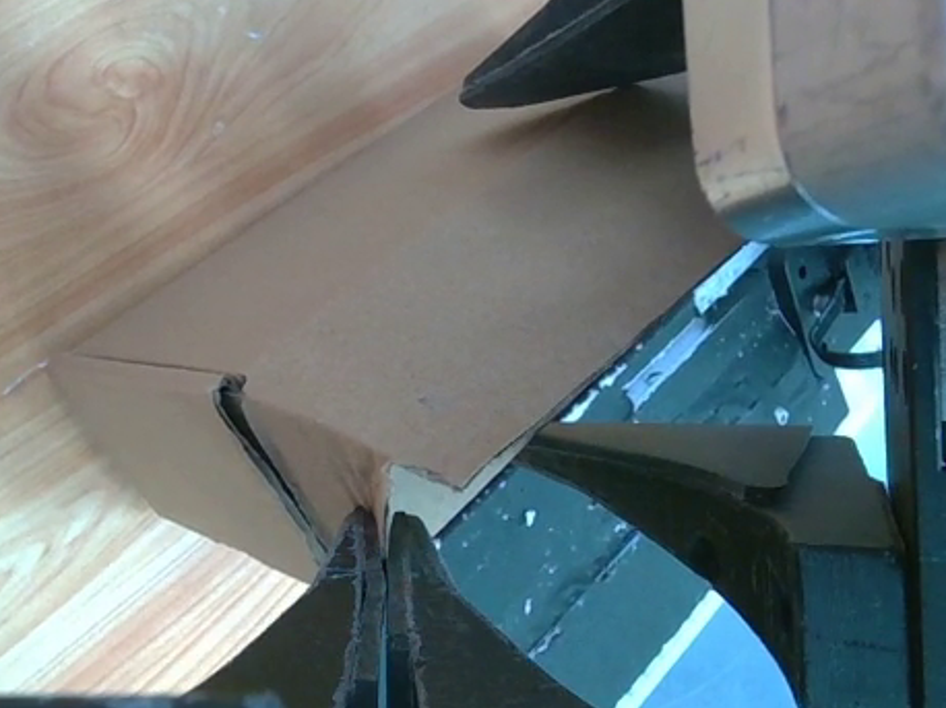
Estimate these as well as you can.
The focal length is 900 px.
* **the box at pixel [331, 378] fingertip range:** 0.027m
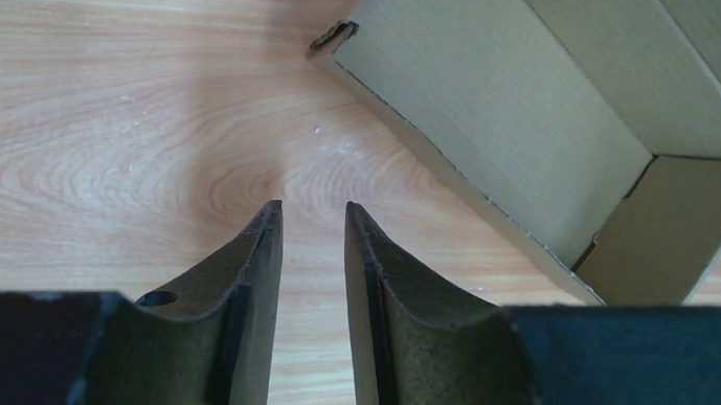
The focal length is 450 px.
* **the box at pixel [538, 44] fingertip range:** 0.146m
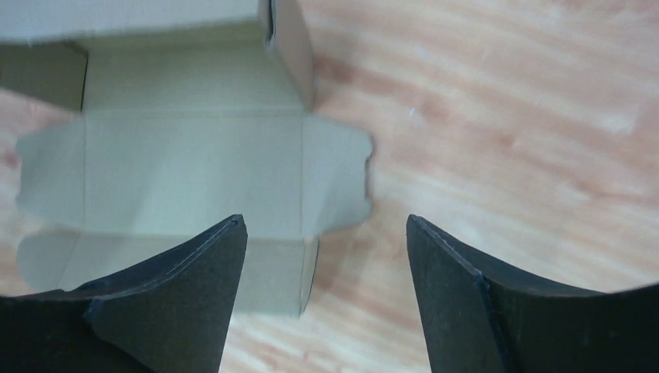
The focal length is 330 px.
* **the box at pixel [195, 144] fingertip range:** 0.138m
